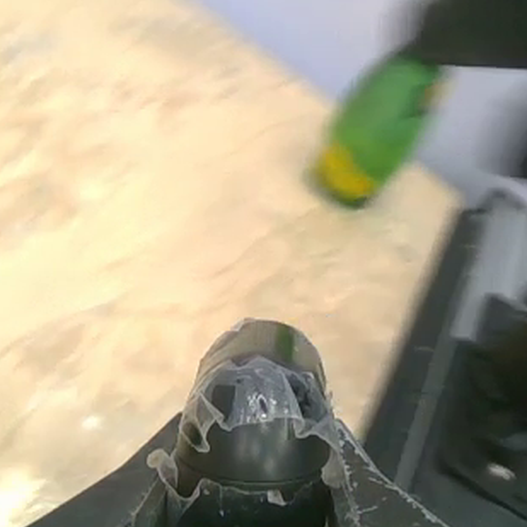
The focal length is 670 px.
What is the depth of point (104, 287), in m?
0.37
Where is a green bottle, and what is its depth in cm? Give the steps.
Location: (381, 120)
Opposite edges: (339, 108), (415, 146)
Span in the image = √((415 - 339)² + (146 - 108)²) = 85 px
True span ≈ 6.5 cm
Distance from the camera = focal length × true span / span in the image = 670 × 6.5 / 85 = 51.2 cm
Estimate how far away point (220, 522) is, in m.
0.09
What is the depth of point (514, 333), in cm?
44.7
